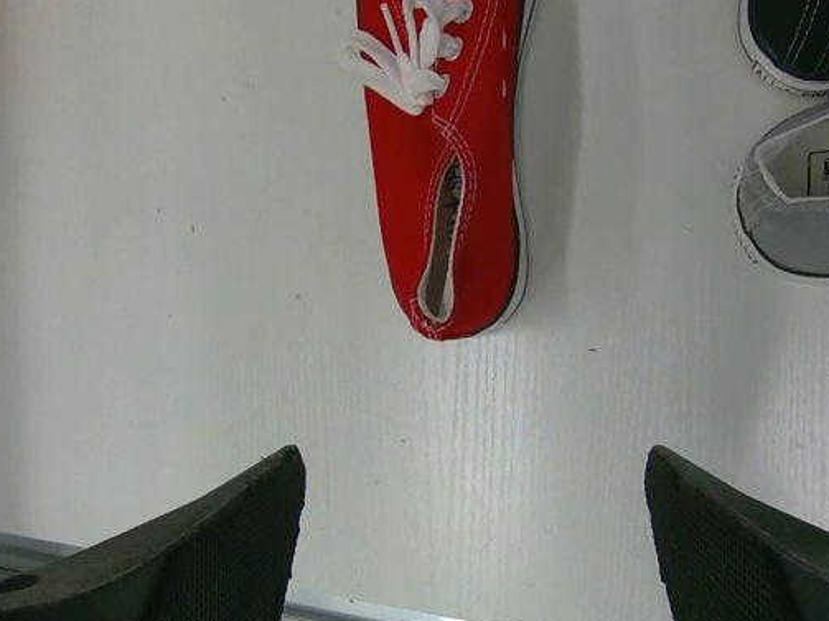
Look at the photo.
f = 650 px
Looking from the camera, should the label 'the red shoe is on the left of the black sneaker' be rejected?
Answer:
No.
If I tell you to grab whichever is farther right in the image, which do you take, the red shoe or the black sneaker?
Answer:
The black sneaker.
